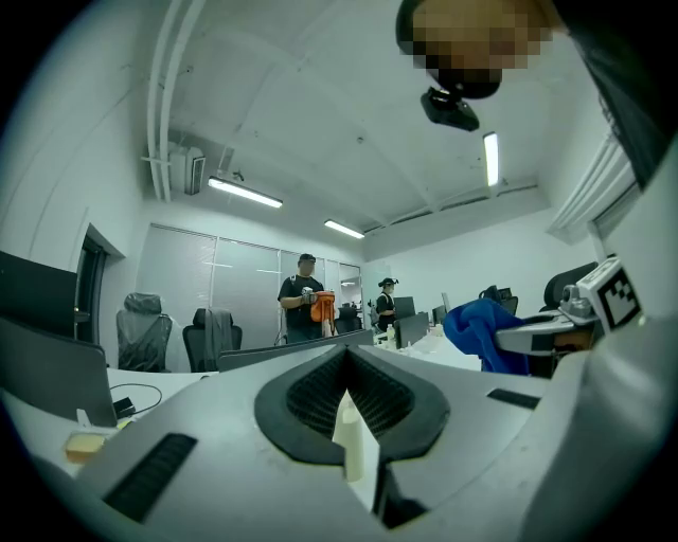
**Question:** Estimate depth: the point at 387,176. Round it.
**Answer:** Approximately 263 centimetres

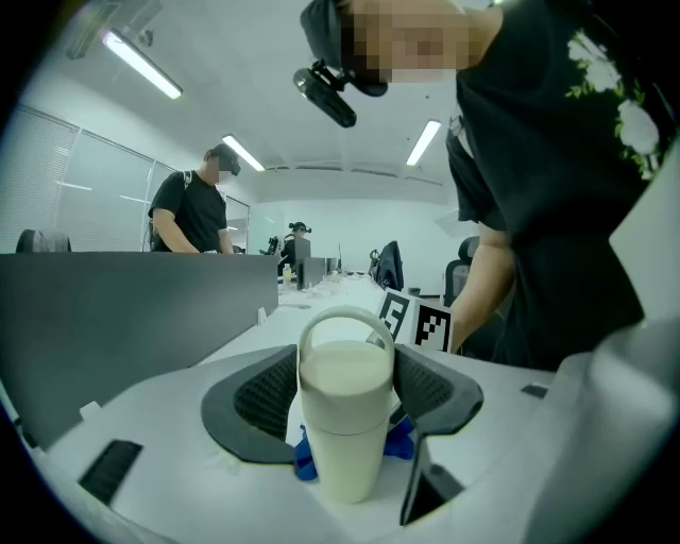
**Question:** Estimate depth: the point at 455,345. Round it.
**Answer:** Approximately 18 centimetres

